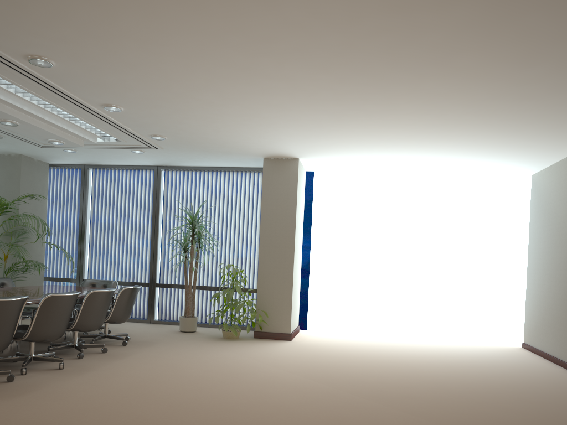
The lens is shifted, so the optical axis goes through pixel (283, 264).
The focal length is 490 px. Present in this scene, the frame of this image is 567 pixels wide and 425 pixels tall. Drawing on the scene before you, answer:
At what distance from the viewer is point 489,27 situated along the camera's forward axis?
11.4 ft

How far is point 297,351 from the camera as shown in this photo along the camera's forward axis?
23.5 feet

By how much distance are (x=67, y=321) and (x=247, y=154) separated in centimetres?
398

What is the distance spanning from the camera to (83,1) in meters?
3.39

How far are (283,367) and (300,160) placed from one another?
378 centimetres

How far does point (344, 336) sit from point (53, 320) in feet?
17.1

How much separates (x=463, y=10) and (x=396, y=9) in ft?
1.46

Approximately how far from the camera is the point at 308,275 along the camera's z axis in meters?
35.2

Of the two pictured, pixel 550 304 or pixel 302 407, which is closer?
pixel 302 407

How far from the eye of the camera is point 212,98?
529 cm

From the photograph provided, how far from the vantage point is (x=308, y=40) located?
3.81m

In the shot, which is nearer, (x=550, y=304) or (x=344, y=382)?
(x=344, y=382)

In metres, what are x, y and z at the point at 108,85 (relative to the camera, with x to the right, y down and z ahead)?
(-1.81, -1.85, 5.05)

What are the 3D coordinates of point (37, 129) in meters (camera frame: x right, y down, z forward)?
(-3.17, -1.74, 6.29)

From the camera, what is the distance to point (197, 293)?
30.7ft

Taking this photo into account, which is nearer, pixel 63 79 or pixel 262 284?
pixel 63 79

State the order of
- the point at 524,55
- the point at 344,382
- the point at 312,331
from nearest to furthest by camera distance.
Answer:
the point at 524,55, the point at 344,382, the point at 312,331

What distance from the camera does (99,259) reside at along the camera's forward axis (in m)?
9.74

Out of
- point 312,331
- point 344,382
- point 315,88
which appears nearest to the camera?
point 315,88

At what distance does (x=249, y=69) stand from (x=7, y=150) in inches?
242

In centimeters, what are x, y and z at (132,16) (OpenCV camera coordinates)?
(-111, -181, 356)

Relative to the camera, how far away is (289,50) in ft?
13.1

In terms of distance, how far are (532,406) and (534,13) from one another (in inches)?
139
